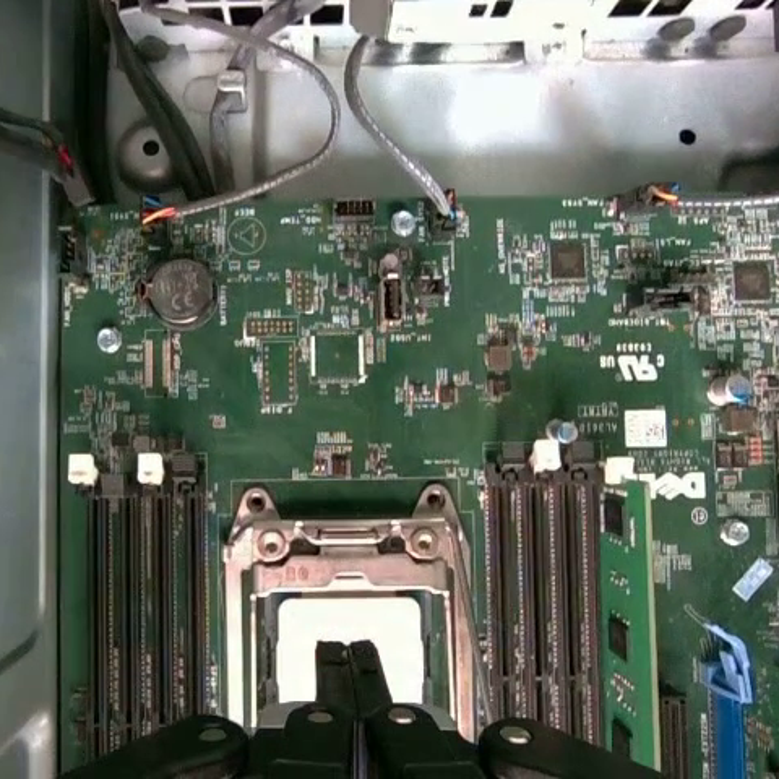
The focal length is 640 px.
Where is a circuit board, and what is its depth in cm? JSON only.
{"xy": [336, 356], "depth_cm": 20.4}
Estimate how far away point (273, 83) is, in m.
0.224
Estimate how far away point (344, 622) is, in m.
0.191
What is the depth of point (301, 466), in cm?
20.2
